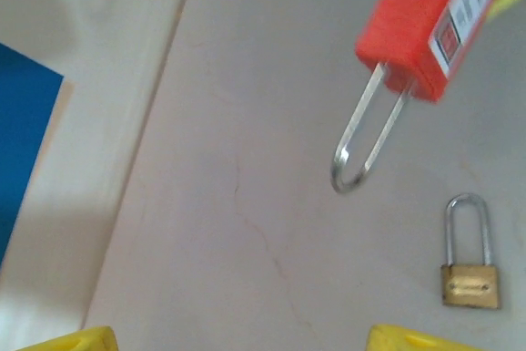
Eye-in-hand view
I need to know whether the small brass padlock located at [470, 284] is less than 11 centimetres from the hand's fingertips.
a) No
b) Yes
a
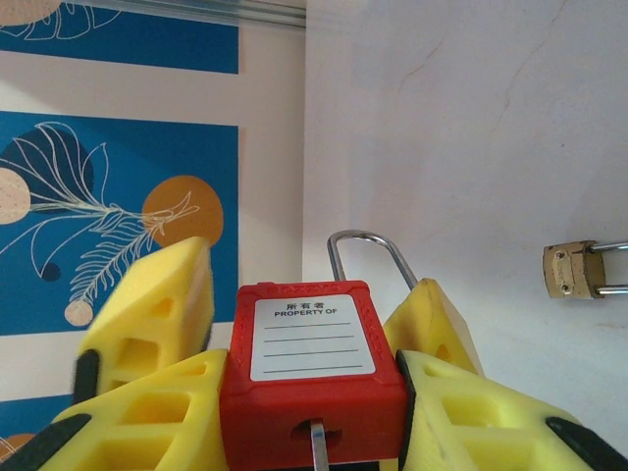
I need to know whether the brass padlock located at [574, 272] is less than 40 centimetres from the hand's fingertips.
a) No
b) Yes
b
